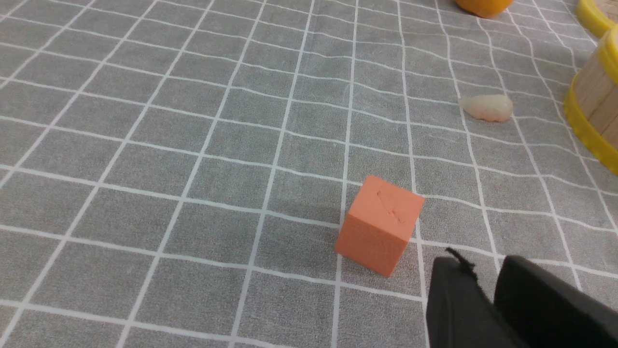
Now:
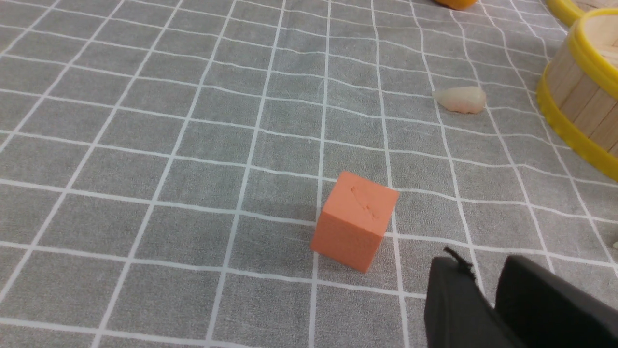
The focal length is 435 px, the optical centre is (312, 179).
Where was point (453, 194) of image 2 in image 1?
[478, 202]
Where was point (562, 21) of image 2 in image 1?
[592, 32]
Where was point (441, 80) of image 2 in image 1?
[466, 88]
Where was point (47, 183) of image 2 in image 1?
[81, 177]
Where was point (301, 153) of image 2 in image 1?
[326, 156]
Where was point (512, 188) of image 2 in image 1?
[538, 198]
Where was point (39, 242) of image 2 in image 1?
[73, 234]
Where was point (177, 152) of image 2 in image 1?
[206, 151]
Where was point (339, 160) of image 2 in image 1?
[363, 164]
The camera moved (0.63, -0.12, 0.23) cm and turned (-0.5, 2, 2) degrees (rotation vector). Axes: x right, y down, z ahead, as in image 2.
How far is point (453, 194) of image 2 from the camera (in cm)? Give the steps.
Match in image 1: (478, 202)
Lens distortion: small
Corrected for the turn = (478, 202) rotated by (0.5, -2, -2) degrees = (461, 192)
Parallax in x = 461 - 453 = 8 px, too small to triangulate
Depth by eye ≈ 30.1 cm
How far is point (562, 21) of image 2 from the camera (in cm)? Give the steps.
Match in image 1: (592, 32)
Lens distortion: small
Corrected for the turn = (592, 32) rotated by (0.5, -2, -2) degrees = (567, 22)
Parallax in x = 567 - 562 = 5 px, too small to triangulate
Depth by eye ≈ 56.1 cm
